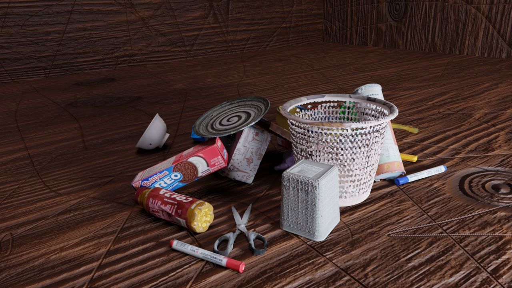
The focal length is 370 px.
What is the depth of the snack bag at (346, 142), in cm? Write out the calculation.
Edges: (331, 143), (363, 142)
Real size across the line of sight ≈ 8.7 cm
Size in pixels = √((363 - 331)² + (143 - 142)²) = 32 px
Depth = focal length × real size / size in pixels = 370 × 8.7 / 32 = 100.6 cm
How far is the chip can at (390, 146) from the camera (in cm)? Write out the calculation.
Edges: (366, 84), (390, 178)
Real size across the line of sight ≈ 22.4 cm
Size in pixels = √((390 - 366)² + (178 - 84)²) = 97 px
Depth = focal length × real size / size in pixels = 370 × 22.4 / 97 = 85.4 cm
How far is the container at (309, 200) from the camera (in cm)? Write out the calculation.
Edges: (309, 160), (310, 239)
Real size across the line of sight ≈ 14.3 cm
Size in pixels = √((310 - 309)² + (239 - 160)²) = 79 px
Depth = focal length × real size / size in pixels = 370 × 14.3 / 79 = 67.0 cm
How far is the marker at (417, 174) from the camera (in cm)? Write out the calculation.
Edges: (394, 182), (446, 167)
Real size across the line of sight ≈ 12.3 cm
Size in pixels = √((446 - 394)² + (182 - 167)²) = 54 px
Depth = focal length × real size / size in pixels = 370 × 12.3 / 54 = 84.3 cm
